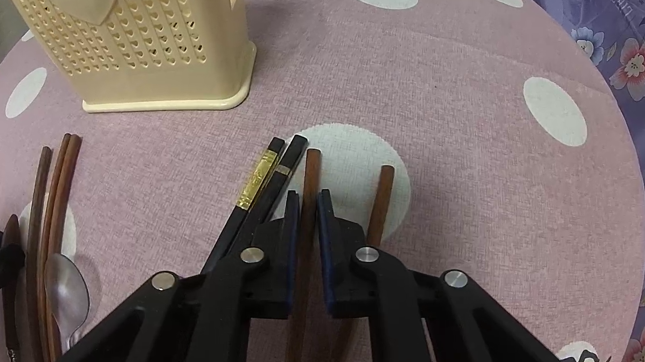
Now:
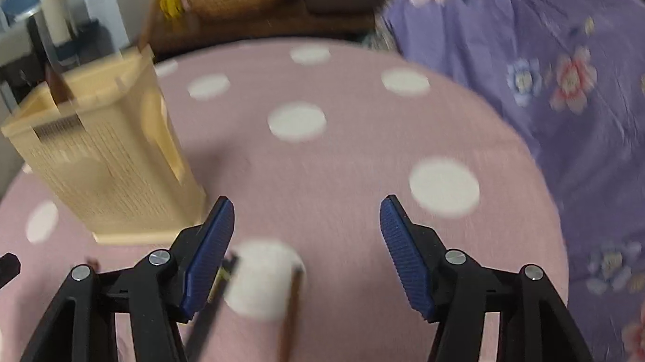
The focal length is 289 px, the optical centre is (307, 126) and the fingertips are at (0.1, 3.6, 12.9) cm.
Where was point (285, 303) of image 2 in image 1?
[370, 208]
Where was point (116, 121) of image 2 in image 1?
out of view
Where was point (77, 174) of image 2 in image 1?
out of view
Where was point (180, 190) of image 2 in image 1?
[230, 23]
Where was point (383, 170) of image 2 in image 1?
[493, 69]
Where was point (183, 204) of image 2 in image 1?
[228, 50]
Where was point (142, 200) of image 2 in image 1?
[166, 33]
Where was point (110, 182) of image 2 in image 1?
out of view
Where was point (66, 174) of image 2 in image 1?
out of view
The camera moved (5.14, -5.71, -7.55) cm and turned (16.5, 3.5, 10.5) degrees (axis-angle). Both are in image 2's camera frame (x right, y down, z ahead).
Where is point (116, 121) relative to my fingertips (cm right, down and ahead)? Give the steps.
In image 1: out of view, so can't triangulate
Depth by eye: about 14.9 cm
Right of the camera: about -11.7 cm
Down from the camera: about -0.4 cm
From the fingertips = (right, down, depth) - fingertips = (-11.7, -0.4, 14.9) - (0.1, 3.6, 12.9) = (-11.8, -4.0, 2.0) cm
Between the fingers? no
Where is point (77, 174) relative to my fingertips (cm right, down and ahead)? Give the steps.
In image 1: out of view, so can't triangulate
Depth by eye: about 16.8 cm
Right of the camera: about -17.7 cm
Down from the camera: about 3.7 cm
From the fingertips = (right, down, depth) - fingertips = (-17.7, 3.7, 16.8) - (0.1, 3.6, 12.9) = (-17.8, 0.1, 3.9) cm
Between the fingers? no
